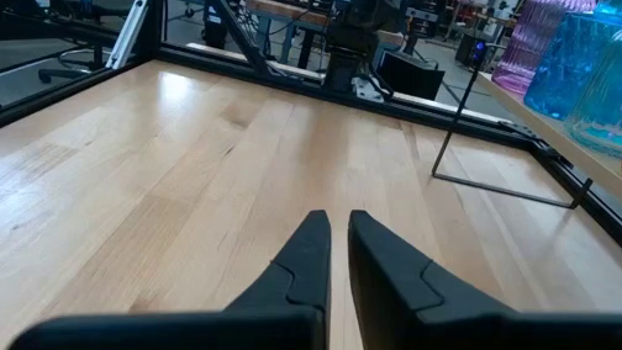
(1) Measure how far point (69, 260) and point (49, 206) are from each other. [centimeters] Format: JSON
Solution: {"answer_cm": 7.1}
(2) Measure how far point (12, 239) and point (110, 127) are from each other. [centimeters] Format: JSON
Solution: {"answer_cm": 21.2}
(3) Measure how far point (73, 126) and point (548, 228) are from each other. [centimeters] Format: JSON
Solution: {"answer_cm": 57.7}
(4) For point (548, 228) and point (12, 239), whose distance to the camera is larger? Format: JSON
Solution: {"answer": "point (548, 228)"}
